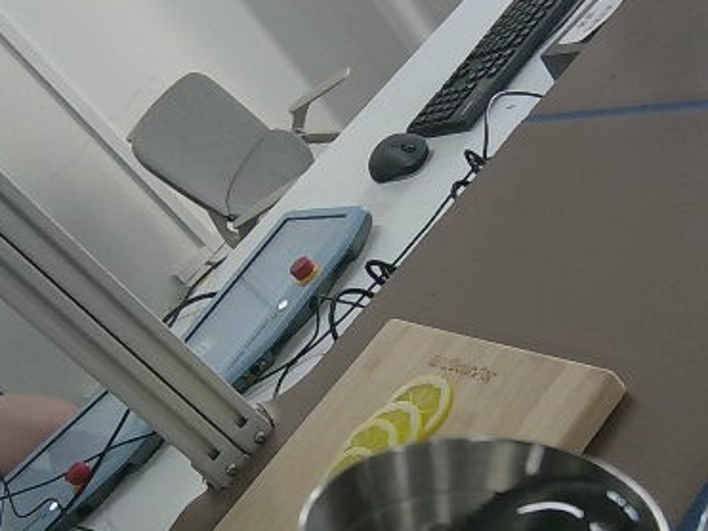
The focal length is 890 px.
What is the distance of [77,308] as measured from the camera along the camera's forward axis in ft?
2.038

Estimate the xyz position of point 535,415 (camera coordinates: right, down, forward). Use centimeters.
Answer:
(10.3, 8.5, 49.5)

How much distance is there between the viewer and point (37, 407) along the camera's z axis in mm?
1417

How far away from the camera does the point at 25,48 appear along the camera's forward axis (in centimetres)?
248.0

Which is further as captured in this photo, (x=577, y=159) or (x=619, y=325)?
(x=577, y=159)

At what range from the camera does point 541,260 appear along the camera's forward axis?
642 mm

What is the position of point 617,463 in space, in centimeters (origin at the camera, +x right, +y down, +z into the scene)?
(13.8, 10.3, 45.2)

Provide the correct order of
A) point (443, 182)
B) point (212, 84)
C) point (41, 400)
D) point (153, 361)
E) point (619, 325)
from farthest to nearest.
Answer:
point (212, 84), point (41, 400), point (443, 182), point (153, 361), point (619, 325)

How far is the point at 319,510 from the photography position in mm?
164

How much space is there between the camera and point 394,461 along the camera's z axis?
0.179 m

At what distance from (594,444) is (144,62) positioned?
239.8 cm

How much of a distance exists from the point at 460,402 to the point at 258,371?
0.522 m

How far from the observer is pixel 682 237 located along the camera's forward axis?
1.824 feet

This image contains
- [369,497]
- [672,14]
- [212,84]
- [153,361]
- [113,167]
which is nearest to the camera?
[369,497]

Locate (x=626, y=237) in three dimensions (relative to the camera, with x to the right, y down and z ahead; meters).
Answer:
(0.184, -0.019, 0.594)

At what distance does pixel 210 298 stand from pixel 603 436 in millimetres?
884

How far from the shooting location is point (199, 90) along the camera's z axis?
2292 mm

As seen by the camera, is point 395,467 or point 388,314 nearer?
point 395,467

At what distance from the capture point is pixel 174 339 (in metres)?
0.657

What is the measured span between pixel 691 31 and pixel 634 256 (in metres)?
0.280

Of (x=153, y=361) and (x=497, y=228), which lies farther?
(x=497, y=228)

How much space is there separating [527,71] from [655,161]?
1.930ft

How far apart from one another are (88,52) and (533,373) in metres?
2.308
